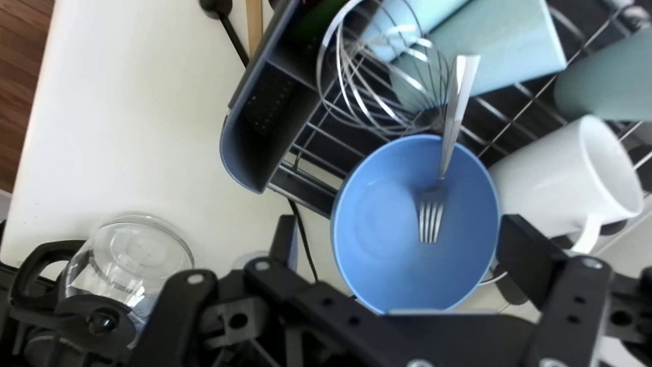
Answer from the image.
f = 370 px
Find the distance between the white mug at (565,174) and the camera.
1: 51.5 centimeters 2: 32.3 centimeters
2
From where the camera stands, is the spot at pixel (186,351) or the whisk at (377,76) closer?
1: the spot at pixel (186,351) 2: the whisk at (377,76)
1
Assess if the spot at pixel (535,187) is at a larger distance from the camera than the spot at pixel (64,41).
1: Yes 2: No
2
Compute the depth of the spot at pixel (309,133) in camera coordinates.
1: 89.0 centimeters 2: 42.6 centimeters
2
Who's farther from the camera here, the spot at pixel (223,343) or the spot at pixel (111,253)?
1: the spot at pixel (223,343) 2: the spot at pixel (111,253)
2
